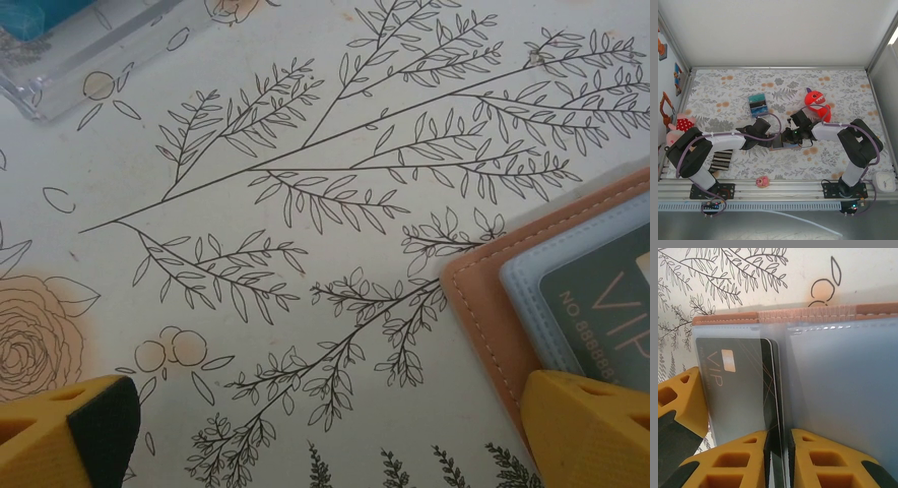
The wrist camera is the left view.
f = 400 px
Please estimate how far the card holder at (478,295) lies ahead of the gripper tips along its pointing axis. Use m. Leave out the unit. 0.014
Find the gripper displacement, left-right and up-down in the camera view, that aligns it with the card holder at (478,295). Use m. right: 0.036 and up: 0.019
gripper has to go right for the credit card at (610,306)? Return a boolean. true
